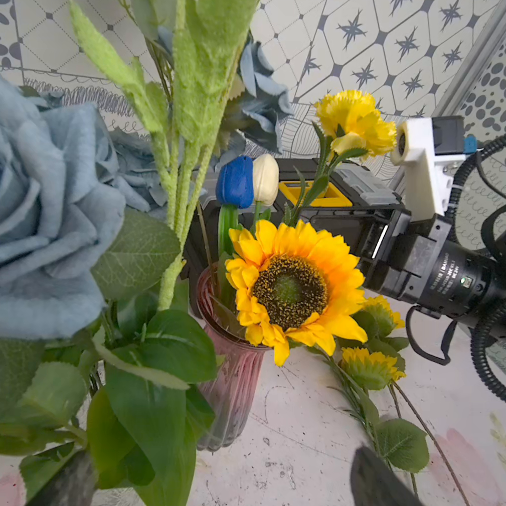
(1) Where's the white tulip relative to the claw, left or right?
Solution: From what I can see, right.
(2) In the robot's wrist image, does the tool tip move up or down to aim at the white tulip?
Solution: Up.
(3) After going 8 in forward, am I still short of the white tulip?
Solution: yes
